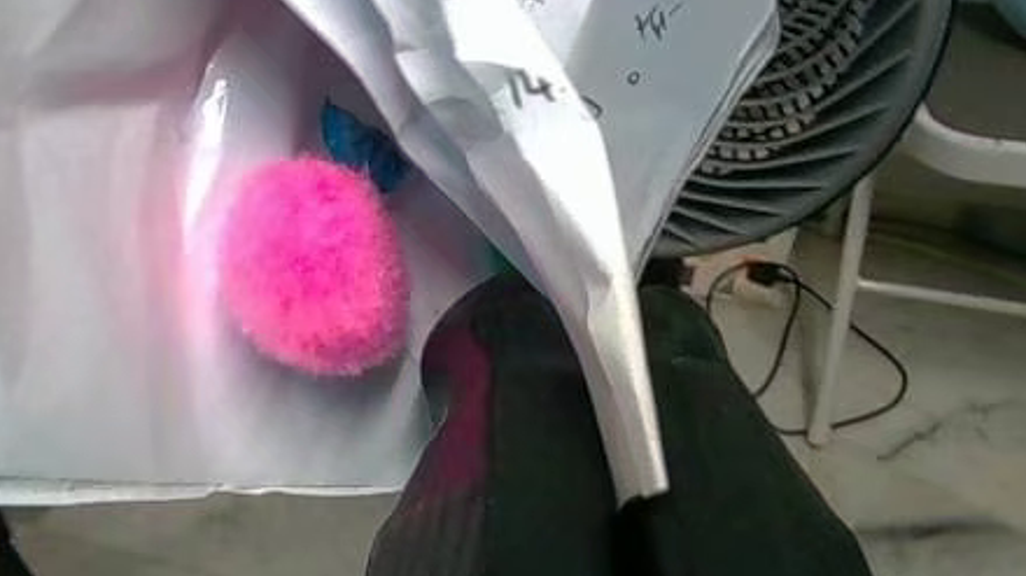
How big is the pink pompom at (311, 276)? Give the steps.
Actual size ~ 2.3 cm
Edges: (311, 157), (311, 374)
Size in pixels = 374 - 157 = 217 px
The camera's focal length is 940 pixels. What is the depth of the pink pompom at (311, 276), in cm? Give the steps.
Depth = focal length * actual size / size in pixels = 940 * 2.3 / 217 = 10.0 cm
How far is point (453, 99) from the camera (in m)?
0.068
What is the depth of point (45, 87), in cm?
9.7
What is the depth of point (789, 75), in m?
0.387
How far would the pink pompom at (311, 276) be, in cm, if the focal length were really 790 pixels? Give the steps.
Depth = focal length * actual size / size in pixels = 790 * 2.3 / 217 = 8.4 cm
